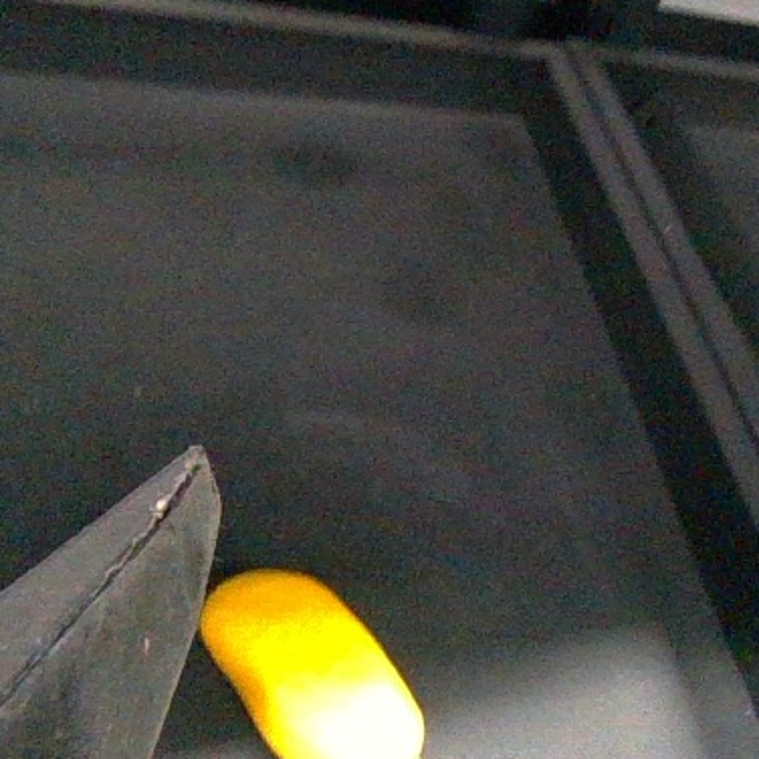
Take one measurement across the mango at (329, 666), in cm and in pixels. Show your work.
Actual span ~ 6.2 cm
Endpoints: (250, 717), (375, 638)
Span in pixels = sqrt((375 - 250)**2 + (717 - 638)**2) = 148 px
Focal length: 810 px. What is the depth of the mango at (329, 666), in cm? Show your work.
Distance = focal length * actual span / span in pixels = 810 * 6.2 / 148 = 33.9 cm
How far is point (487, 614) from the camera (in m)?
0.44
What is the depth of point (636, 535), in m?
0.50
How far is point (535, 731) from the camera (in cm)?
41.1
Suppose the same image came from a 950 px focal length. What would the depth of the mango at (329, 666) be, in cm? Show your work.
Distance = focal length * actual span / span in pixels = 950 * 6.2 / 148 = 39.8 cm
